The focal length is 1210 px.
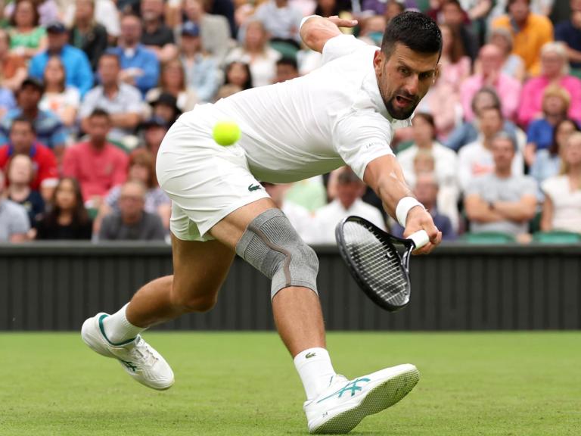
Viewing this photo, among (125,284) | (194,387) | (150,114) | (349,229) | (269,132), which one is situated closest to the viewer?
(349,229)

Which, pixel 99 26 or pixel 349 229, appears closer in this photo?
pixel 349 229

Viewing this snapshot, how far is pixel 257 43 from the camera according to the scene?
48.2ft

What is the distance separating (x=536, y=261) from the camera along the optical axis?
11.5m

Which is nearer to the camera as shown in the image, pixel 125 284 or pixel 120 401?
pixel 120 401

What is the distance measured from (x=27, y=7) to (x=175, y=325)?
5.95m

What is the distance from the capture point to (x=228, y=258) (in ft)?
18.7

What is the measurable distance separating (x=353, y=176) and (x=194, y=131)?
6587 mm

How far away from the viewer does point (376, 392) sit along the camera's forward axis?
439 centimetres

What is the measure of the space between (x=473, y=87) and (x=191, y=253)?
8813 mm

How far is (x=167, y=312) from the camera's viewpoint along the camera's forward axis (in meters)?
6.03

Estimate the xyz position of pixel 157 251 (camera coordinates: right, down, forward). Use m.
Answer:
(-1.27, 0.32, 11.61)

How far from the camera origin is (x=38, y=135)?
14.0 m

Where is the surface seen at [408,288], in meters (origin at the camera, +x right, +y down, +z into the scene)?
(0.42, 0.25, 4.33)

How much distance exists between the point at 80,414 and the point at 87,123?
8427mm

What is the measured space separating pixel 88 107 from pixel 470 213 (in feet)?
16.6

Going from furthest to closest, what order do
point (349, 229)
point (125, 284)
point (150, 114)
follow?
point (150, 114), point (125, 284), point (349, 229)

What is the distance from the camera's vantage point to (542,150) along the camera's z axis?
1291 cm

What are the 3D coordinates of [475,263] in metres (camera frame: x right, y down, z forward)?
(1.77, 0.44, 11.52)

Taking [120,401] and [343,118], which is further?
[120,401]

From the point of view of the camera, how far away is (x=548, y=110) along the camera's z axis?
43.0 feet

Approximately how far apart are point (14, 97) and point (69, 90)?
0.70 meters

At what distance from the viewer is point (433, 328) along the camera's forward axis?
11.6m
